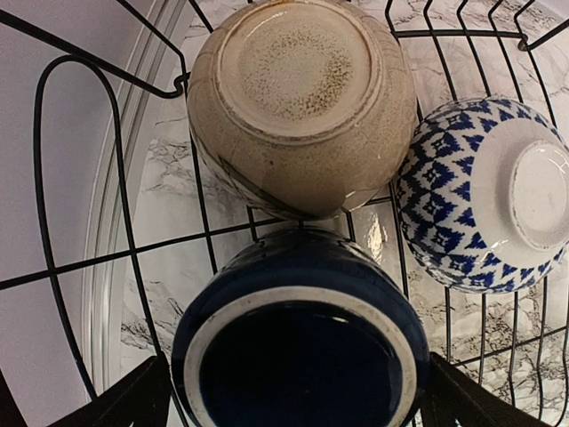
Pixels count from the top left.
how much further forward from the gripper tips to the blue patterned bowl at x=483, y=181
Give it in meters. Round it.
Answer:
~0.04 meters
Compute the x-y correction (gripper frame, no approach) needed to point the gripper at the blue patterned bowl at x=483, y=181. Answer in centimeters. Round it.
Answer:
right by 8 centimeters, then up by 6 centimeters
